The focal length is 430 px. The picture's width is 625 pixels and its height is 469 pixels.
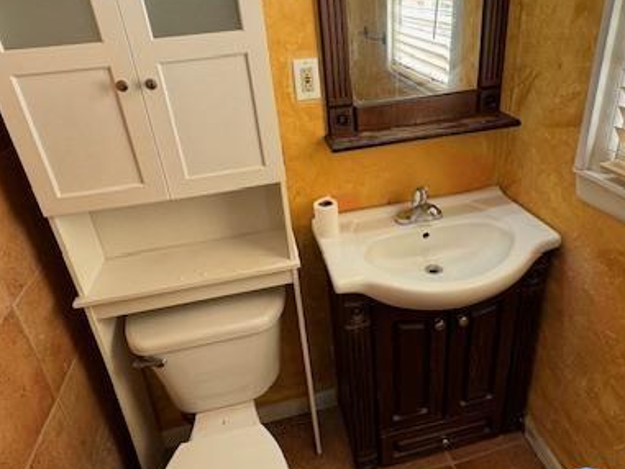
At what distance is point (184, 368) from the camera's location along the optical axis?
1308 millimetres

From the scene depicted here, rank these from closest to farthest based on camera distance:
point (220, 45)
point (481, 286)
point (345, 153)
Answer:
point (220, 45), point (481, 286), point (345, 153)

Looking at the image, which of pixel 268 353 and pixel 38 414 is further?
pixel 268 353

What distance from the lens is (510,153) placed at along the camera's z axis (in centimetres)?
137

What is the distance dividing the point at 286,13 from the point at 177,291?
0.81 m

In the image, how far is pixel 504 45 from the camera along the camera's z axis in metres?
1.22

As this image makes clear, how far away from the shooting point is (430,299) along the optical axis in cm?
111

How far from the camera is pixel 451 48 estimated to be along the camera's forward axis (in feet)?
4.02

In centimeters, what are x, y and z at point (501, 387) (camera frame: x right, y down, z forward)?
(64, 51, 147)

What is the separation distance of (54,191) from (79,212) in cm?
9

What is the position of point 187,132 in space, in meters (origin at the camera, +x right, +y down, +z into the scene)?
(-0.29, -0.25, 1.02)

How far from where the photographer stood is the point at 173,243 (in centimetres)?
138

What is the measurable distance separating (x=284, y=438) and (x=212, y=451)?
557mm

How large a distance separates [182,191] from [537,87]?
1027 millimetres

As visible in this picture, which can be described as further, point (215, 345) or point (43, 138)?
point (215, 345)

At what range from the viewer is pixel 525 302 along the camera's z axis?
128 centimetres

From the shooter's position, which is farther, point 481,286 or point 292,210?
point 292,210

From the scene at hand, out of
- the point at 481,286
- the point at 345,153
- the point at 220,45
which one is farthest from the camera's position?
the point at 345,153

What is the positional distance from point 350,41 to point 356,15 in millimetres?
72

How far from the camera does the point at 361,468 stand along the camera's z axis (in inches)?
61.0

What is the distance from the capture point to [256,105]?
1.01 m

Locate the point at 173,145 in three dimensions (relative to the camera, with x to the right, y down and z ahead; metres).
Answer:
(-0.33, -0.22, 1.02)

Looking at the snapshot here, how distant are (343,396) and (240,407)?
1.18ft
